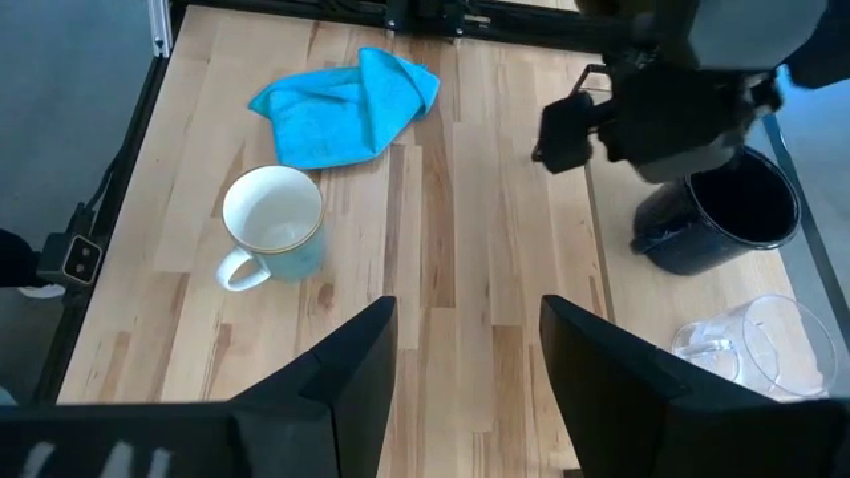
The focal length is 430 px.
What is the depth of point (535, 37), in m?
0.73
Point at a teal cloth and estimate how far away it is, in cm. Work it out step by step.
Position in the image: (338, 110)
Endpoints: (274, 138), (436, 78)
Size in pixels = sqrt((436 - 274)^2 + (138 - 78)^2) = 173 px
Actual size: about 24.6 cm
Distance from the camera = focal length * actual size / size in pixels = 430 * 24.6 / 173 = 61.1 cm
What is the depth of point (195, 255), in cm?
50.4
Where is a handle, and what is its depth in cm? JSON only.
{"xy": [237, 258], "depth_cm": 40.8}
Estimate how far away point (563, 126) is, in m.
0.36
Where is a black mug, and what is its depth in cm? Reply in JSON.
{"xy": [683, 223], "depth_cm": 36.6}
